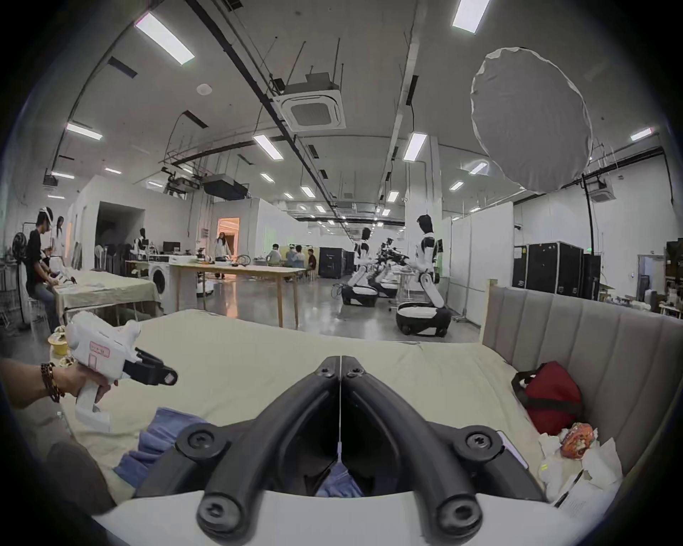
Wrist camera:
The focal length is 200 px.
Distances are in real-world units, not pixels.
[request] How far off is the point at (x=333, y=348) from the point at (x=256, y=401)?
[reply] Roughly 50 cm
[request] From the camera, how far is the point at (x=403, y=322)?
[reply] Roughly 240 cm
[request] 33 cm — is the point at (x=256, y=401) closer than that to the camera? Answer yes or no.
[reply] No
[request] Which is nearer in depth, the point at (x=366, y=256) or the point at (x=355, y=177)?
[reply] The point at (x=366, y=256)
